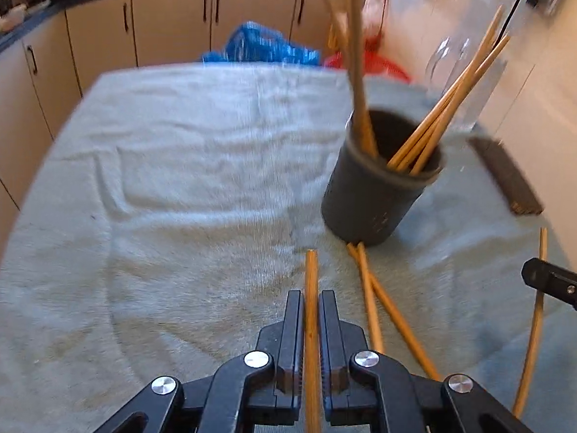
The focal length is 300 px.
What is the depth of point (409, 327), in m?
0.227
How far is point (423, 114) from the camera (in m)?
0.469
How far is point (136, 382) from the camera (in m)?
0.164
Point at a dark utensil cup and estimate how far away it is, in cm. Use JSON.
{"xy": [367, 199], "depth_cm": 22.8}
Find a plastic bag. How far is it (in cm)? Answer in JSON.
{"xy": [252, 44], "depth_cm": 73.3}
